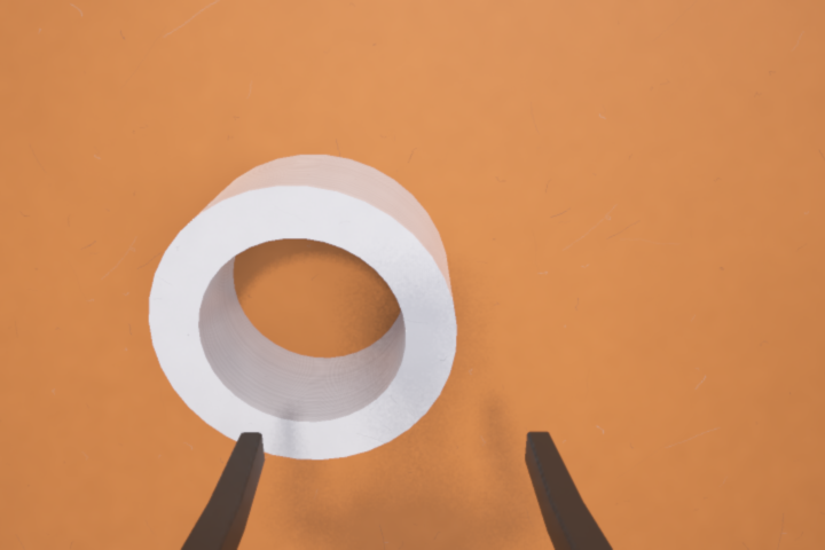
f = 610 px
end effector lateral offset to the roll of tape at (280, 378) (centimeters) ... left 5
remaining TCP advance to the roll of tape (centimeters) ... 8
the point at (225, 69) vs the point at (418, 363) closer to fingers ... point at (418, 363)
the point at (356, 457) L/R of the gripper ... left
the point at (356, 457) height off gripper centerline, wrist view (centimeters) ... down 9
